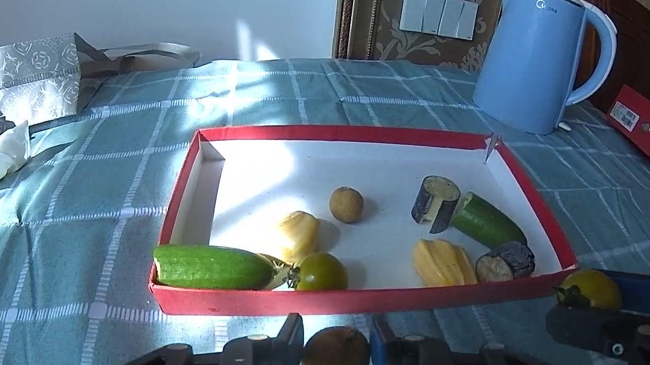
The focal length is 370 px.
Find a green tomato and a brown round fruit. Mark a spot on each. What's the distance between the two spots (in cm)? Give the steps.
Green tomato: pixel (318, 272), depth ~ 22.2 cm
Brown round fruit: pixel (334, 362), depth ~ 13.2 cm
Difference in the image plane ~ 2.7 cm
Depth difference = 22.2 - 13.2 = 9.0 cm
Total distance = sqrt(difference in the image plane**2 + depth difference**2) = sqrt(2.7**2 + 9.0**2) = 9.4 cm
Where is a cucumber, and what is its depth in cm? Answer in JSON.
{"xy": [182, 265], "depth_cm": 20.9}
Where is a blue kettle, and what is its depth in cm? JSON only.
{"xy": [528, 70], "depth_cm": 45.0}
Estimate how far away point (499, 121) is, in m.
0.51
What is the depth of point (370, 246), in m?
0.28
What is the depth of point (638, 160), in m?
0.53
